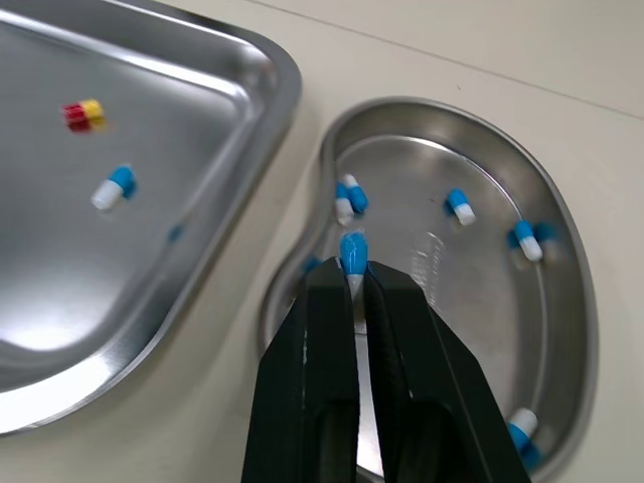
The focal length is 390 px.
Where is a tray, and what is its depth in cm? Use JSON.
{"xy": [524, 316], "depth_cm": 16.9}
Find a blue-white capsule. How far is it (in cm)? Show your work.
Location: (457, 200)
Endpoints: (451, 190), (470, 223)
Span in pixels = √((470 - 451)² + (223 - 190)²) = 38 px
Real span ≈ 1.9 cm
Depth = focal length · real span / span in pixels = 390 · 1.9 / 38 = 19.5 cm
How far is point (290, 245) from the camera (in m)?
0.17
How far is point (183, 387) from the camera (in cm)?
13.2
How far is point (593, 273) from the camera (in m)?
0.19
